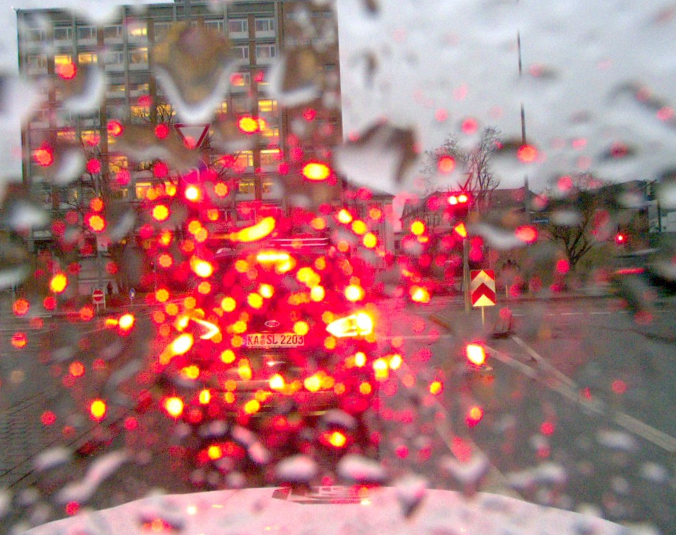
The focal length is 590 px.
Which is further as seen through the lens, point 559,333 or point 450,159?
point 450,159

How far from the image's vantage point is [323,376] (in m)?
4.78

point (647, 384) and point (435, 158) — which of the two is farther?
point (435, 158)

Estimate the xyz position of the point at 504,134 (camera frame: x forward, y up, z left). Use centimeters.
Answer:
(1531, 337, -427)

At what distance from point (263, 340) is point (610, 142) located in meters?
9.75

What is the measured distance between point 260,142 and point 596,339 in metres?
8.02

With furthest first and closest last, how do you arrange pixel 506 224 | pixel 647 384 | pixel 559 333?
1. pixel 506 224
2. pixel 559 333
3. pixel 647 384

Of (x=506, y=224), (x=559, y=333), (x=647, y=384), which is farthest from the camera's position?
(x=506, y=224)

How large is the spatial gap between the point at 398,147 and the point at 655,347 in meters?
8.06

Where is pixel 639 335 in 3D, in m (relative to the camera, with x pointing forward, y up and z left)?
(11.69, -1.29, -5.82)

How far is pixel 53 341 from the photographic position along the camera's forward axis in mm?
27494

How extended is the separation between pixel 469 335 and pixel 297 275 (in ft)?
27.6

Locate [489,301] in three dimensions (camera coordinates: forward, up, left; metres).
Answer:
(12.59, -0.71, -3.18)

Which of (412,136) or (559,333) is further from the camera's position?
(412,136)

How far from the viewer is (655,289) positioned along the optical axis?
18156 mm

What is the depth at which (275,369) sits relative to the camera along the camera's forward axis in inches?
188

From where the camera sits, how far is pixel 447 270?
502 inches

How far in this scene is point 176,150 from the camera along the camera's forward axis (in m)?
12.5

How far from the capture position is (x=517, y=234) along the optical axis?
12.4 meters

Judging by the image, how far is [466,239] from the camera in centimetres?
1268

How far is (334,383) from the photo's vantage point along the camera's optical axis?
15.8ft

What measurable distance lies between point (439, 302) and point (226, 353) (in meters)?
8.64

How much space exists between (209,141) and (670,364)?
9.45m
